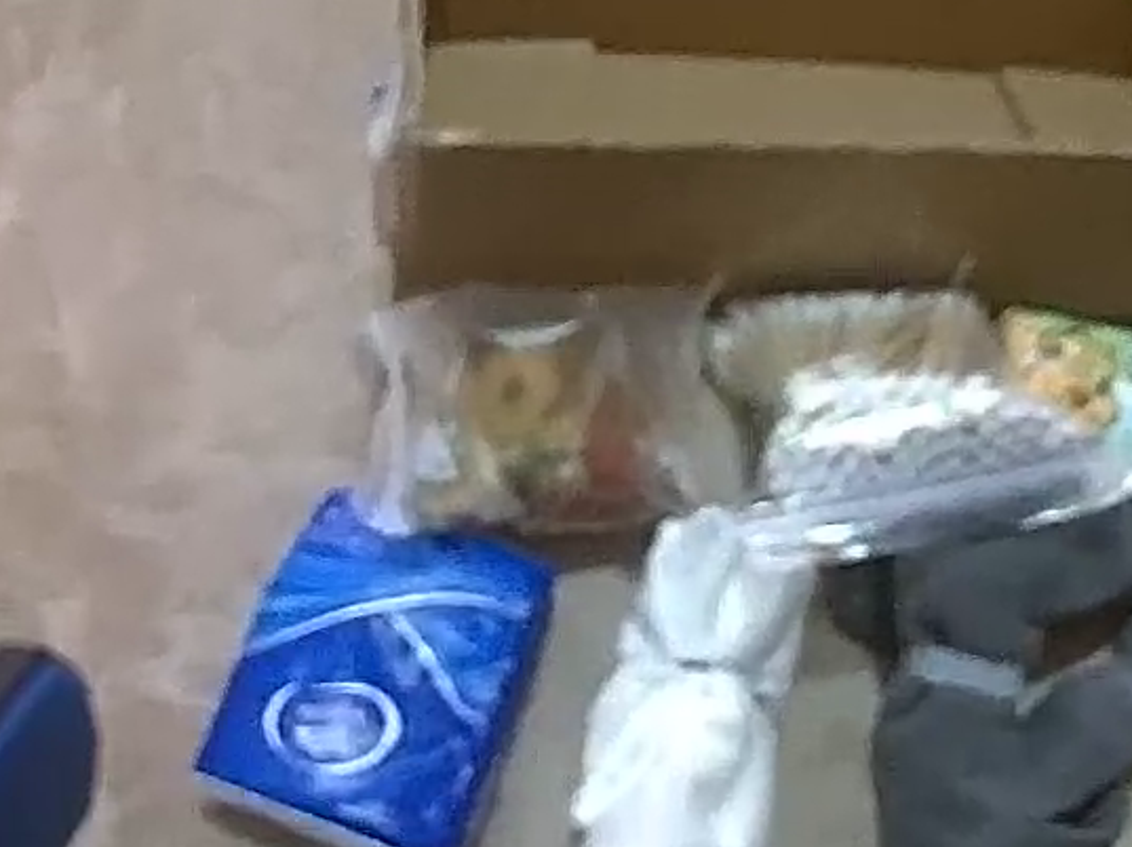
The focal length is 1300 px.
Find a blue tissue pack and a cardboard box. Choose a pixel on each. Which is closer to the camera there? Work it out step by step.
Blue tissue pack: pixel (393, 649), depth ≈ 25.7 cm
Cardboard box: pixel (686, 68), depth ≈ 40.5 cm
Comparison: 25.7 < 40.5
Answer: blue tissue pack
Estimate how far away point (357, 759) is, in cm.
24.1
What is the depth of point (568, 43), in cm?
39.9
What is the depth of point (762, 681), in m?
0.25
